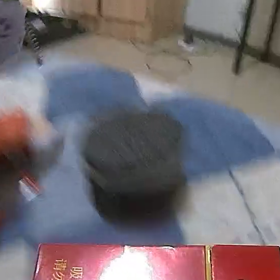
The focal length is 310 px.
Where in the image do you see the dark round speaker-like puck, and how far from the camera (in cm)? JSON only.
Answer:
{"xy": [134, 161], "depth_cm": 17.7}

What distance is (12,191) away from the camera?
22.3 cm

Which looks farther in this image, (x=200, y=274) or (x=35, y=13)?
(x=35, y=13)

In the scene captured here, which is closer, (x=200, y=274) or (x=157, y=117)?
(x=200, y=274)

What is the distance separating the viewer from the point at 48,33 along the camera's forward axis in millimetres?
1710

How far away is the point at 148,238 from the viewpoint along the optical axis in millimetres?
191

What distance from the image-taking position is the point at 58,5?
1954 millimetres

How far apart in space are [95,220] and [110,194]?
31 mm

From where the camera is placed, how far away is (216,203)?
0.699ft

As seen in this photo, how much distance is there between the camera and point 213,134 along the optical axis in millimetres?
273

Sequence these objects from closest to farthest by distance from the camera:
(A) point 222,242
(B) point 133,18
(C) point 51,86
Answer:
(A) point 222,242 < (C) point 51,86 < (B) point 133,18

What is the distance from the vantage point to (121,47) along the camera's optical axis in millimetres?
1705

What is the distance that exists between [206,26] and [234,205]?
1.849 meters

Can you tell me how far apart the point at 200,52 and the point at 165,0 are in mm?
369

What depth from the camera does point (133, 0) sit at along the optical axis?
165.7 centimetres

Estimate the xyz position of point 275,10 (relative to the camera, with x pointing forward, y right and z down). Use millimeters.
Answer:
(1539, 703, -753)

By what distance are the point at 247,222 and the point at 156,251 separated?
0.118 m

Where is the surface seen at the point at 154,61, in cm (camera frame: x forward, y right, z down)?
(153.9, 6.4, -38.8)
